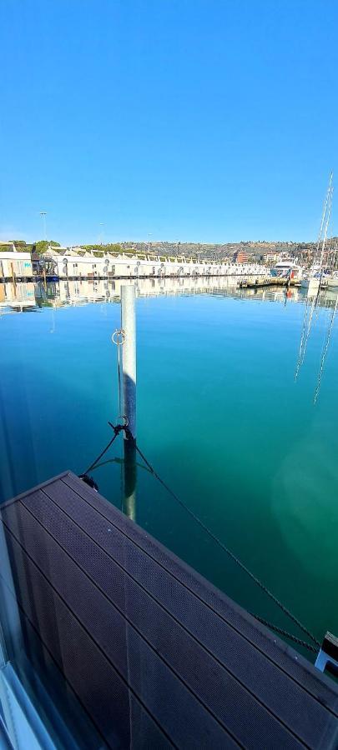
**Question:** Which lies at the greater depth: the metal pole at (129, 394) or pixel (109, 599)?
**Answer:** the metal pole at (129, 394)

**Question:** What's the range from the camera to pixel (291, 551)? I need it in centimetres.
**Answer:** About 410.8 cm from the camera.

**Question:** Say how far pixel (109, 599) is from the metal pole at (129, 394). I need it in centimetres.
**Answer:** Straight line: 276.2 cm.

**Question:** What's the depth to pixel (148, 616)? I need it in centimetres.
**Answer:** Its depth is about 253.5 cm.

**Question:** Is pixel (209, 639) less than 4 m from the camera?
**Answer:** Yep.

